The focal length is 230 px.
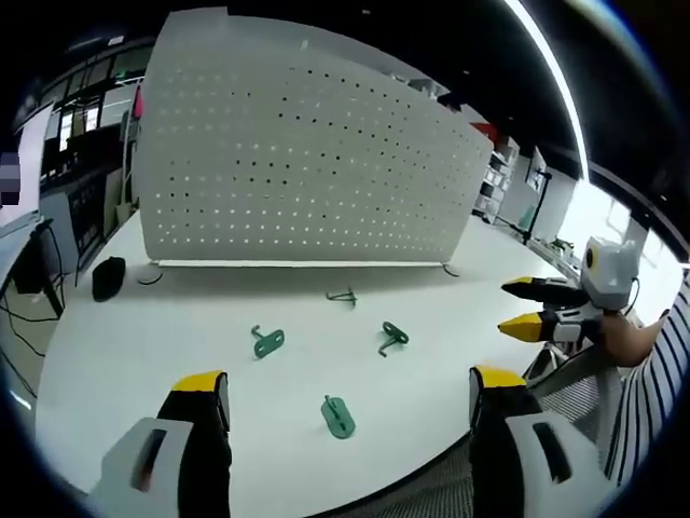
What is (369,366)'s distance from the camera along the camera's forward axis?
266mm

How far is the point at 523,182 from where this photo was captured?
362.8 cm

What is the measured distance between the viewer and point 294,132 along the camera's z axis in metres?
0.29

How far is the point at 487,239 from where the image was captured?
113.0 centimetres

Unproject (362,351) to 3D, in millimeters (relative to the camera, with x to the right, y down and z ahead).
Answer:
(21, 112, 286)

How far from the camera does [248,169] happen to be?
293mm

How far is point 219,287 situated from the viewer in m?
0.31

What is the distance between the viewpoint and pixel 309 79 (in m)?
0.25

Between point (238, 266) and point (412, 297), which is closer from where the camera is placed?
point (238, 266)

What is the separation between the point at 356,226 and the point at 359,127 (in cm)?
18.1

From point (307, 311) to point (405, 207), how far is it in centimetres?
28.2

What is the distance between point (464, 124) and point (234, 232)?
505mm

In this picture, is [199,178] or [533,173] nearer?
[199,178]

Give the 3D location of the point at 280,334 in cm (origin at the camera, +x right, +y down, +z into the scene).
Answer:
(-7.8, 8.0, 25.4)

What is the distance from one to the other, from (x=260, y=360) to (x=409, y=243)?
1.295ft

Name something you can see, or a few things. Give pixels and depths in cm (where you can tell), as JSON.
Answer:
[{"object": "white table", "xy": [129, 324]}, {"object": "pegboard", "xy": [313, 162], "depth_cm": 32.7}]

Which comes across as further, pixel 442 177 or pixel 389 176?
pixel 442 177

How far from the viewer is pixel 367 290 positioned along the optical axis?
0.41 metres
